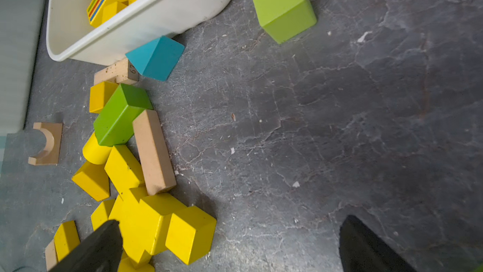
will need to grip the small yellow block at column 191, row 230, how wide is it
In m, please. 0.034 m
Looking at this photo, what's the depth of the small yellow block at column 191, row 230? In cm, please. 16.3 cm
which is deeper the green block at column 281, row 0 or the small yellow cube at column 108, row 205 The small yellow cube
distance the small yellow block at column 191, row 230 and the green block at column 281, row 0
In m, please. 0.157 m
